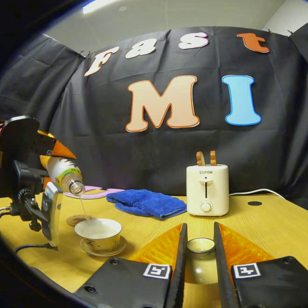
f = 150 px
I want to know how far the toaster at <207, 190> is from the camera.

The toaster at <207, 190> sits about 395 mm away.

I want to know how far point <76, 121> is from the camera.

Point <76, 121> sits about 1028 mm away.

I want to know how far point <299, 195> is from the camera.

Point <299, 195> sits about 419 mm away.

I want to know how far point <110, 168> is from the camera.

Point <110, 168> sits about 898 mm away.

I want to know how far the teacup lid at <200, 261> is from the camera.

The teacup lid at <200, 261> sits about 87 mm away.

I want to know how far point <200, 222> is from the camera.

Point <200, 222> sits about 368 mm away.

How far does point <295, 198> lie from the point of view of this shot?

That's 429 mm.

